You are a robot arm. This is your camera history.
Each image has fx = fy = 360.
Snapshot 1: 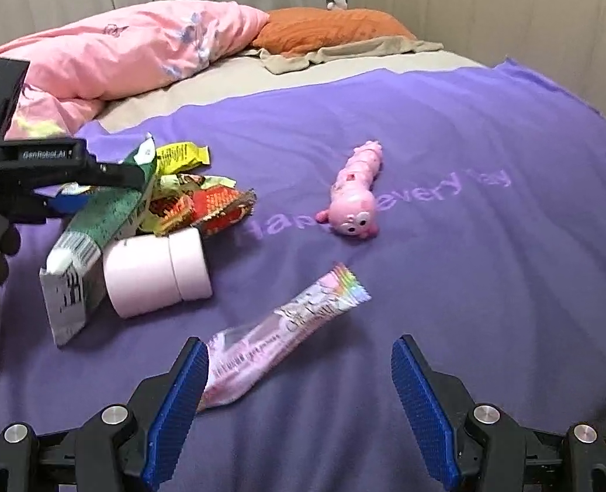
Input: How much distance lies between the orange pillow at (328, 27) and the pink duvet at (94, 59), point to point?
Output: approx. 20.8 inches
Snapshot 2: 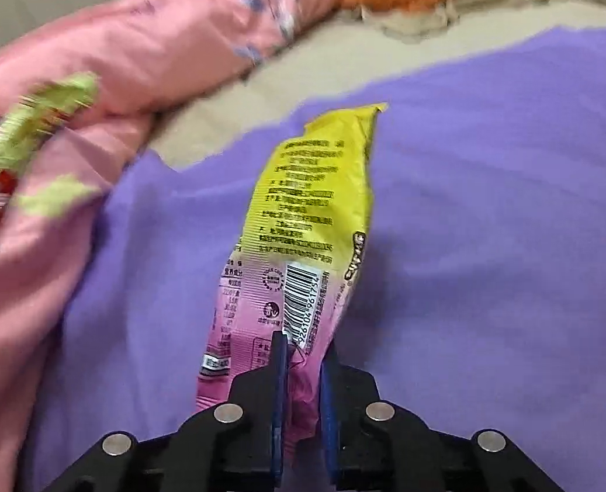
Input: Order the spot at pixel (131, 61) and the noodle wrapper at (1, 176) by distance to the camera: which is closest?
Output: the noodle wrapper at (1, 176)
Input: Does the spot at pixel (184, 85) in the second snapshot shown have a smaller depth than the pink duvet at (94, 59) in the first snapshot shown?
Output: yep
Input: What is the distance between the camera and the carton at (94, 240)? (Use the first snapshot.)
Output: approx. 7.7 inches
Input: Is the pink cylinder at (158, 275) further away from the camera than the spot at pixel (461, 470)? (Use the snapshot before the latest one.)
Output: yep
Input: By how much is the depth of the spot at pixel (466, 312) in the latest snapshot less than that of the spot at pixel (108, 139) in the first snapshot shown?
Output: 11.4 inches
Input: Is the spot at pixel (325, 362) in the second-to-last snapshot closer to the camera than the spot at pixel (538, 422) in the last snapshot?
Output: nope
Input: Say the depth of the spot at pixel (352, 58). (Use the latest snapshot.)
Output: approx. 16.4 inches
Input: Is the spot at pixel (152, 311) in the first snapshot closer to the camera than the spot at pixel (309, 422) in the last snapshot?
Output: nope
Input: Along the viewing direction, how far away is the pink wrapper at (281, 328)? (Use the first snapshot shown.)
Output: approx. 6.9 inches
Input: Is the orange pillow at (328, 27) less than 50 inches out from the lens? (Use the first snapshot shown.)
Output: yep
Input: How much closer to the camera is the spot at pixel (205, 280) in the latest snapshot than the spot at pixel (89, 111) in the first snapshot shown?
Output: 15.4 inches
